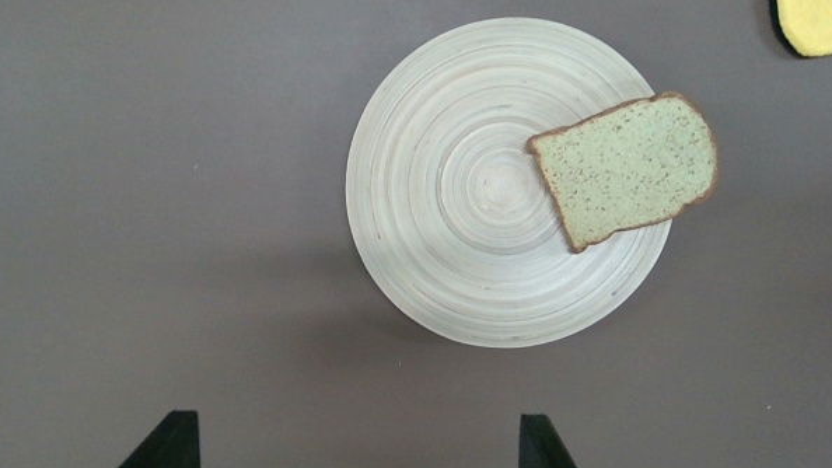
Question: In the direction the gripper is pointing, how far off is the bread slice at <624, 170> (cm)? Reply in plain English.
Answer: 32.0 cm in the pointing direction.

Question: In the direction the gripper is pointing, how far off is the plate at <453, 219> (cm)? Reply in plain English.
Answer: 36.0 cm in the pointing direction.

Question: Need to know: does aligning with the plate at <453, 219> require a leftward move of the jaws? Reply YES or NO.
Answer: NO

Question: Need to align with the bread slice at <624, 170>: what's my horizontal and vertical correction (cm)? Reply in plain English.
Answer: Shift 21.0 cm right and 7.8 cm up.

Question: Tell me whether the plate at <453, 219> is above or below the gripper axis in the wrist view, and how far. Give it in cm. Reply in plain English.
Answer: Roughly 3.1 cm up.

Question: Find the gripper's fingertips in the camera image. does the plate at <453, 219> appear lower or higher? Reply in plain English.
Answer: The plate at <453, 219> is higher in the camera image.

